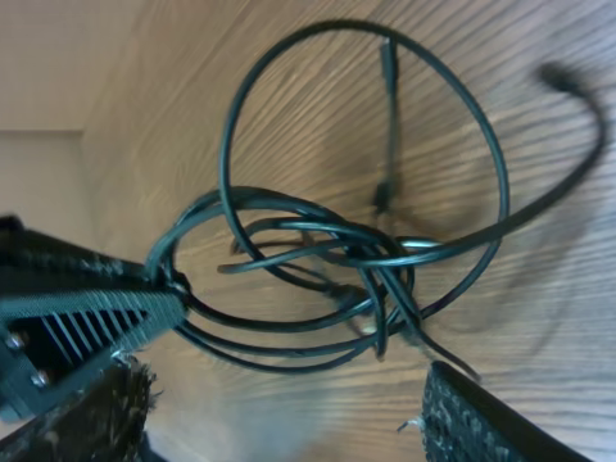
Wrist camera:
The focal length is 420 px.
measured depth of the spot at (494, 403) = 74 mm
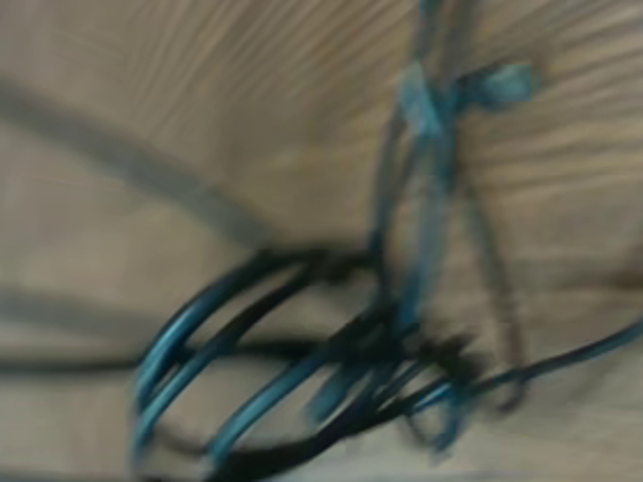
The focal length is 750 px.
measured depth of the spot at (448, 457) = 340 mm
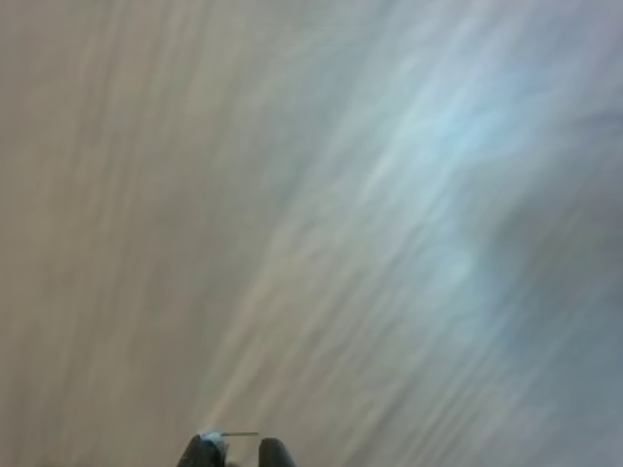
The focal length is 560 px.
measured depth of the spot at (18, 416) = 343 mm
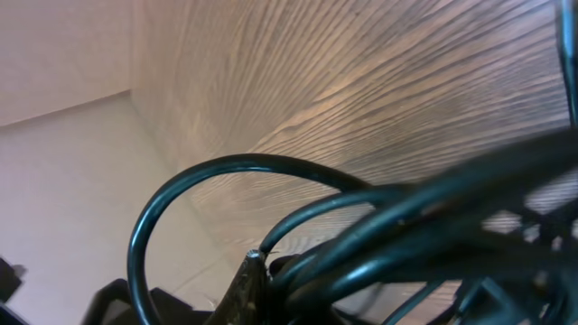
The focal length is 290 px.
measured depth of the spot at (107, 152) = 896 mm
